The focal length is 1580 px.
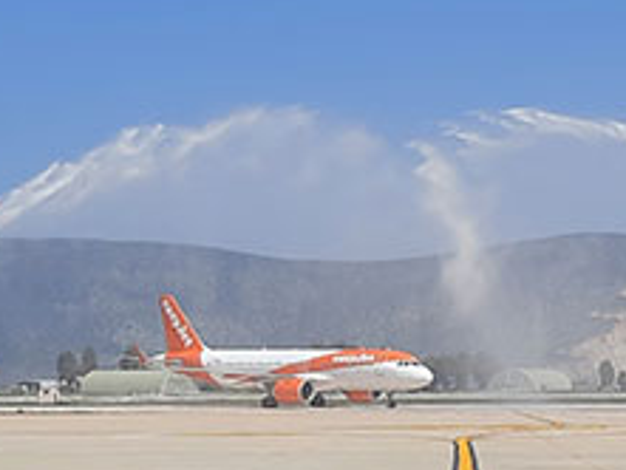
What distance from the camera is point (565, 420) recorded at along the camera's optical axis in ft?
207

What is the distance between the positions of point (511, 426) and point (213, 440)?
15.1 meters

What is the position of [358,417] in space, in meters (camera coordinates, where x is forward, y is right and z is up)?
(69.49, 1.99, -8.01)

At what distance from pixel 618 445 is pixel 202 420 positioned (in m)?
30.0

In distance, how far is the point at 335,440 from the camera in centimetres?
4346

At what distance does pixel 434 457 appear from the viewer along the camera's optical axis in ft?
110

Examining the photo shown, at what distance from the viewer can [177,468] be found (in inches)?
1177

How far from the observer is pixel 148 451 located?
3742cm

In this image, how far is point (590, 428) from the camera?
52.7 m

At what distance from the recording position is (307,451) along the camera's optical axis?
36541 millimetres

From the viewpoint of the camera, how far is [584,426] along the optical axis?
2192 inches

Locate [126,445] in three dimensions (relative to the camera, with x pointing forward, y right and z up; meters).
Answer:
(40.52, -4.63, -5.30)

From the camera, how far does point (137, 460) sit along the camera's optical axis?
3331 cm

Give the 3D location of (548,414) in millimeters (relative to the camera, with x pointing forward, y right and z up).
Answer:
(74360, 11119, -8558)
